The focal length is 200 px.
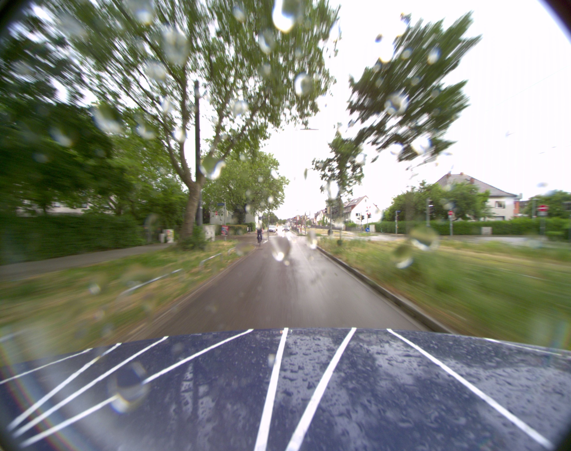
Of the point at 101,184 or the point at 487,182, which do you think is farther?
the point at 487,182

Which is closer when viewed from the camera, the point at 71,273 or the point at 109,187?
the point at 71,273

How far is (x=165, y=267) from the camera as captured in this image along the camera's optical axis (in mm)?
7466

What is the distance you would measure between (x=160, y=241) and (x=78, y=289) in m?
10.4

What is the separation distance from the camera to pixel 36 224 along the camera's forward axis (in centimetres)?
752

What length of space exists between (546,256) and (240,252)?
14.7 m

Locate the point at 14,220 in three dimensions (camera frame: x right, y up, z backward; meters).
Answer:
(-9.40, 0.24, -6.93)

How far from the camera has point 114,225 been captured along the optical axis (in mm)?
10807

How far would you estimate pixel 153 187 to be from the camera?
16402 millimetres

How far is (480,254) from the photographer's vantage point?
35.2ft

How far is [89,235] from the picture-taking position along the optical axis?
30.8 ft

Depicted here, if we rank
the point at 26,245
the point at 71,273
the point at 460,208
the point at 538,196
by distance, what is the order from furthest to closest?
the point at 538,196, the point at 460,208, the point at 26,245, the point at 71,273

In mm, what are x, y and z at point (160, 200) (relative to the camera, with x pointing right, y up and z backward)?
(-9901, 2179, -15743)

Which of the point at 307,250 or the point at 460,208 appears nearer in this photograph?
the point at 307,250

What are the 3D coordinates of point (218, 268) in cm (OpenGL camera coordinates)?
(-260, -157, -769)

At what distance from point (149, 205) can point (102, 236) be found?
5.69 m

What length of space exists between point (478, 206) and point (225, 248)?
33783 mm

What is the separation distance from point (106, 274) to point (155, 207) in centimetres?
1110

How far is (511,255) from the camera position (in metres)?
9.69

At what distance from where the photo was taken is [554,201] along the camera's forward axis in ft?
93.7

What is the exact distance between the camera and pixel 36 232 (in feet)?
24.3

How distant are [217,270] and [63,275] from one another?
14.6 feet

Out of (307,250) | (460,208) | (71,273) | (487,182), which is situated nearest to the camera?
(71,273)
